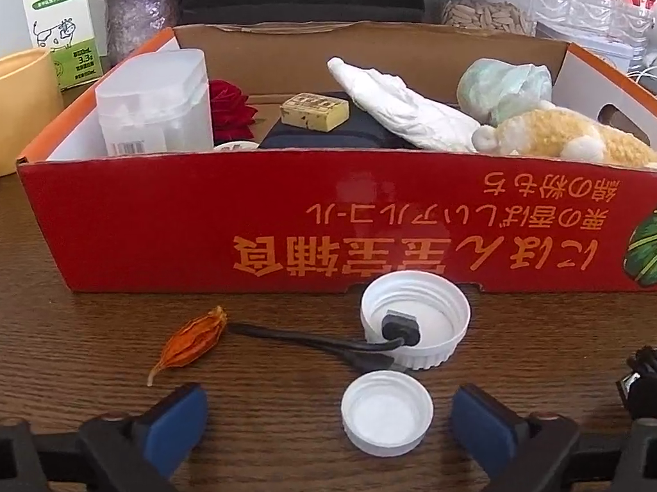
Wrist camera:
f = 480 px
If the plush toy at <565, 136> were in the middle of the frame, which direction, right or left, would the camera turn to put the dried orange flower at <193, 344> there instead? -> left
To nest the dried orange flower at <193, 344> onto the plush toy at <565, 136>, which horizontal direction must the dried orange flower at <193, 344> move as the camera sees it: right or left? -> right
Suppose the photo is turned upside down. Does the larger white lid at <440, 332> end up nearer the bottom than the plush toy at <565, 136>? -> no
